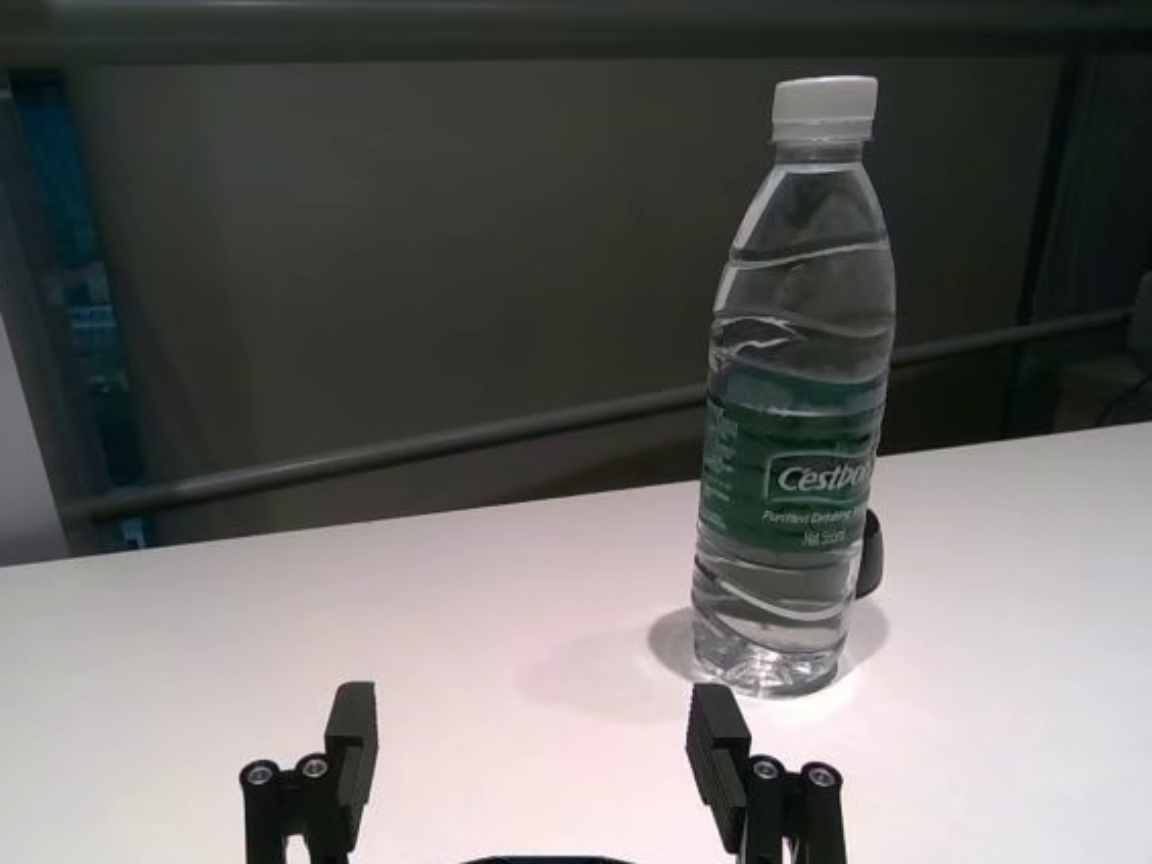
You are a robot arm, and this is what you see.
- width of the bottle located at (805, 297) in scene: 6.0 cm.
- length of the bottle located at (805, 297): 22.1 cm.
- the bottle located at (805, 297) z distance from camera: 26.3 cm.
